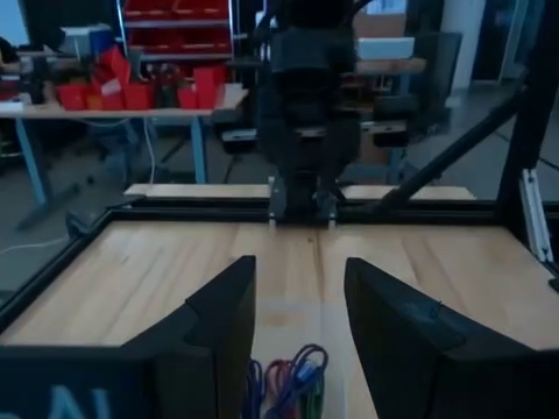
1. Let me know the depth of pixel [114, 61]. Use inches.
84.4
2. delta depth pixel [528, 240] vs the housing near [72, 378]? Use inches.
22.7
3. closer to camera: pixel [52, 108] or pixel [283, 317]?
pixel [283, 317]
